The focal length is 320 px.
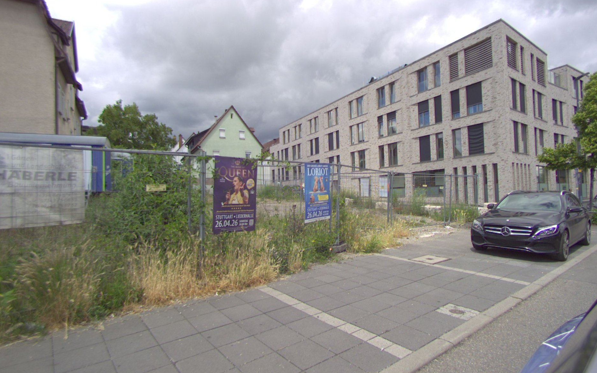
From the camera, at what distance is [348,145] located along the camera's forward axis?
4259cm

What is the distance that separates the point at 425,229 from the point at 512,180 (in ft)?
59.1

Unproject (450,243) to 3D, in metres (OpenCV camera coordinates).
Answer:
(4.08, 1.47, 8.59)

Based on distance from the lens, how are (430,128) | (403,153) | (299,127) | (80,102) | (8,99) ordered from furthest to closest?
(299,127)
(403,153)
(430,128)
(80,102)
(8,99)

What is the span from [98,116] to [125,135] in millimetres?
3593

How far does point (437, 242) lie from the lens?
8756 millimetres

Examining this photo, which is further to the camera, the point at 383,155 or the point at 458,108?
the point at 383,155

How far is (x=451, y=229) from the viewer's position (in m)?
11.3

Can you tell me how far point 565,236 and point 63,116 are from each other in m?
23.5

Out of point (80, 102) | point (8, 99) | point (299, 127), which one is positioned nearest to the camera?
point (8, 99)

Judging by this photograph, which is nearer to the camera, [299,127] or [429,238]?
[429,238]

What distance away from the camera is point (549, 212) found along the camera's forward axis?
7.18m

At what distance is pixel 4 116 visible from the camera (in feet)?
49.2

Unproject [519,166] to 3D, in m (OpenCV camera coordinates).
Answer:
(17.96, -1.57, 25.91)

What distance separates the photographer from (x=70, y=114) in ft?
70.2

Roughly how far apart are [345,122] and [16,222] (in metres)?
41.9

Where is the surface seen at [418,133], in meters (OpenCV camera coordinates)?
(12.58, -5.32, 33.36)

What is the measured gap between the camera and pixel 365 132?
39747mm

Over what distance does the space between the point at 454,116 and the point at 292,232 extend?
2631cm

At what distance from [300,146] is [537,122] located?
33.5 metres

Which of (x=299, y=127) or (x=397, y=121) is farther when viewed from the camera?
(x=299, y=127)

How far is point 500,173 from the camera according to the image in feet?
82.7

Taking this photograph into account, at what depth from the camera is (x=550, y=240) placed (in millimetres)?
6513
